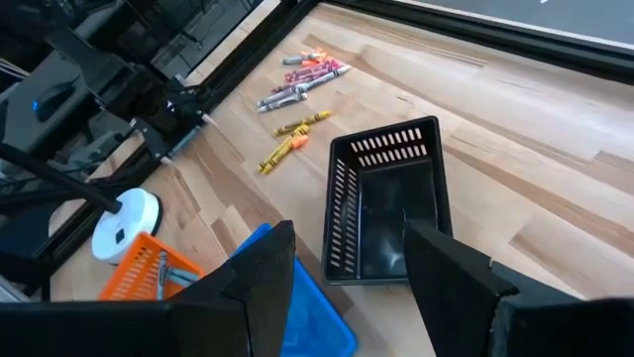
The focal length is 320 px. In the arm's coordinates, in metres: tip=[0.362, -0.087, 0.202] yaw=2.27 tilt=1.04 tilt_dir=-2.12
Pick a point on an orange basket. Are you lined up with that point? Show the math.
Orange basket: pixel (131, 286)
Where the gripper would land if lowered straight down: (458, 328)
Offset right in the picture: about -0.390 m
Offset up in the picture: about 0.075 m
Picture right, in the arm's axes = (cos(yaw), sin(yaw)) = (cos(2.27), sin(2.27)) = (-0.644, 0.765)
Picture up, in the arm's axes = (-sin(yaw), cos(yaw)) = (-0.765, -0.644)
Move = offset right * picture right + offset up * picture up = -0.390 * (-0.644, 0.765) + 0.075 * (-0.765, -0.644) = (0.194, -0.347) m
New position = tip + move = (0.362, -0.087) + (0.194, -0.347) = (0.556, -0.434) m
Distance to move = sqrt(0.194^2 + (-0.347)^2) = 0.398 m
Lined up (within 0.02 m)? 0.398 >= 0.02, so no
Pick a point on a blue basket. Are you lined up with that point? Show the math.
Blue basket: pixel (318, 335)
Where the gripper would land if lowered straight down: (458, 328)
Offset right in the picture: about -0.128 m
Offset up in the picture: about 0.003 m
Picture right, in the arm's axes = (cos(yaw), sin(yaw)) = (cos(2.27), sin(2.27)) = (-0.644, 0.765)
Picture up, in the arm's axes = (-sin(yaw), cos(yaw)) = (-0.765, -0.644)
Move = offset right * picture right + offset up * picture up = -0.128 * (-0.644, 0.765) + 0.003 * (-0.765, -0.644) = (0.080, -0.100) m
New position = tip + move = (0.362, -0.087) + (0.080, -0.100) = (0.442, -0.187) m
Distance to move = sqrt(0.080^2 + (-0.100)^2) = 0.128 m
Lined up (within 0.02 m)? 0.128 >= 0.02, so no
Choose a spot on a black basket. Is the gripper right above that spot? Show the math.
Black basket: pixel (386, 169)
Where the gripper would land if lowered straight down: (458, 328)
Offset right in the picture: about -0.038 m
Offset up in the picture: about 0.168 m
Picture right, in the arm's axes = (cos(yaw), sin(yaw)) = (cos(2.27), sin(2.27)) = (-0.644, 0.765)
Picture up, in the arm's axes = (-sin(yaw), cos(yaw)) = (-0.765, -0.644)
Move = offset right * picture right + offset up * picture up = -0.038 * (-0.644, 0.765) + 0.168 * (-0.765, -0.644) = (-0.104, -0.137) m
New position = tip + move = (0.362, -0.087) + (-0.104, -0.137) = (0.258, -0.224) m
Distance to move = sqrt((-0.104)^2 + (-0.137)^2) = 0.172 m
Lined up (within 0.02 m)? 0.172 >= 0.02, so no
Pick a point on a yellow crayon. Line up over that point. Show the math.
Yellow crayon: pixel (322, 115)
Where the gripper would land if lowered straight down: (458, 328)
Offset right in the picture: about -0.115 m
Offset up in the picture: about 0.281 m
Picture right, in the arm's axes = (cos(yaw), sin(yaw)) = (cos(2.27), sin(2.27)) = (-0.644, 0.765)
Picture up, in the arm's axes = (-sin(yaw), cos(yaw)) = (-0.765, -0.644)
Move = offset right * picture right + offset up * picture up = -0.115 * (-0.644, 0.765) + 0.281 * (-0.765, -0.644) = (-0.141, -0.269) m
New position = tip + move = (0.362, -0.087) + (-0.141, -0.269) = (0.221, -0.356) m
Distance to move = sqrt((-0.141)^2 + (-0.269)^2) = 0.304 m
Already lined up (within 0.02 m)? 0.304 >= 0.02, so no
